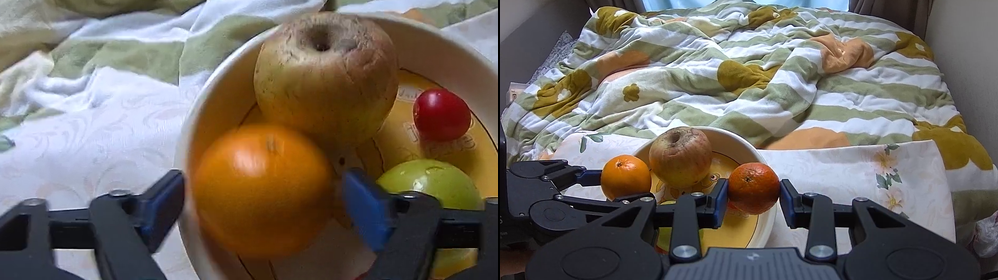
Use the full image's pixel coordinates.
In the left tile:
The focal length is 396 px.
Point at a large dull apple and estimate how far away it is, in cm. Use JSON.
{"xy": [327, 78], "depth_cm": 16.6}
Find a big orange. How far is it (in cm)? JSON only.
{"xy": [263, 189], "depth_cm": 14.6}
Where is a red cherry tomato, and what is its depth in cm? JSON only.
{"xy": [442, 113], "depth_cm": 19.8}
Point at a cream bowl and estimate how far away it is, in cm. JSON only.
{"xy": [488, 96], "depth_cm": 21.0}
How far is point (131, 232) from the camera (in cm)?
8.1
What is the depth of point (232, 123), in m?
0.206
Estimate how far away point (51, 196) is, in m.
0.196
